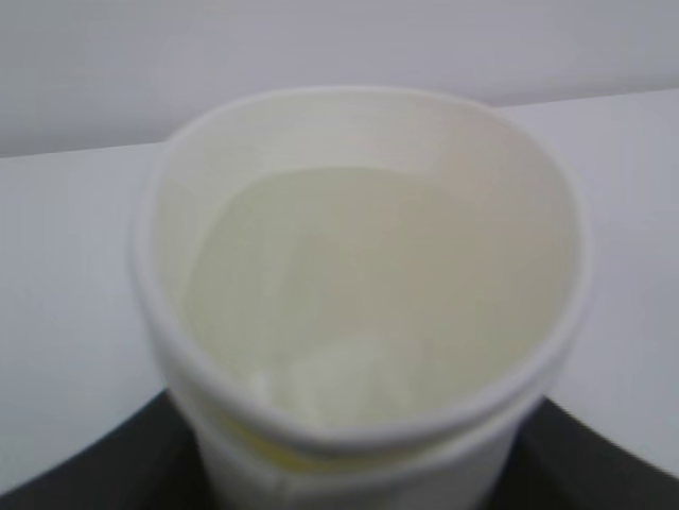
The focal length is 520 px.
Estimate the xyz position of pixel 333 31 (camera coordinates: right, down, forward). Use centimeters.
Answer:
(-0.4, -13.2, 33.6)

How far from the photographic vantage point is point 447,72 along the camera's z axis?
38.6 cm

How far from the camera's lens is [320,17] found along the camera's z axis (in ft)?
1.074

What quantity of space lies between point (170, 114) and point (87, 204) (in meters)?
0.099

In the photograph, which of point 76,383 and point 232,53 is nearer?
point 76,383

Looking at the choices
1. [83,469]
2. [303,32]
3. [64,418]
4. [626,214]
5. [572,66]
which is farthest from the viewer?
[572,66]

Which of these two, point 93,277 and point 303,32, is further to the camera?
point 303,32

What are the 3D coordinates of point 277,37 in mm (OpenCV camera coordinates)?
(-39, -124, 326)

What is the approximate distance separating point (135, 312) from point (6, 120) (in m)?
0.181

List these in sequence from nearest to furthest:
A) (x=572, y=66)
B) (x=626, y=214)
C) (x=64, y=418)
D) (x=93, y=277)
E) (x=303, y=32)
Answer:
(x=64, y=418)
(x=93, y=277)
(x=626, y=214)
(x=303, y=32)
(x=572, y=66)

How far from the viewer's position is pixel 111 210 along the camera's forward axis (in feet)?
0.832

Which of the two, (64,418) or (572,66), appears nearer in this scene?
(64,418)

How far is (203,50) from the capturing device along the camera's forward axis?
31.5 cm

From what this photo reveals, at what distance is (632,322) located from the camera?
207 mm

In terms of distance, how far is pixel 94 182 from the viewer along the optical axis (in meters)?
0.273

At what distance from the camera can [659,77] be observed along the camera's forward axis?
466mm

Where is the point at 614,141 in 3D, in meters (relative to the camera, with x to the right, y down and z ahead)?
(0.182, -0.063, 0.349)

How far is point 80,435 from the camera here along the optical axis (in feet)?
0.512

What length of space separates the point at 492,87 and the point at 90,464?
0.401m

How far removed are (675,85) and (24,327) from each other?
0.537 meters

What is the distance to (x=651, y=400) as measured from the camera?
17.6 cm

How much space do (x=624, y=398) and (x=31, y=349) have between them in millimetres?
202

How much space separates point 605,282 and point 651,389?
58 millimetres
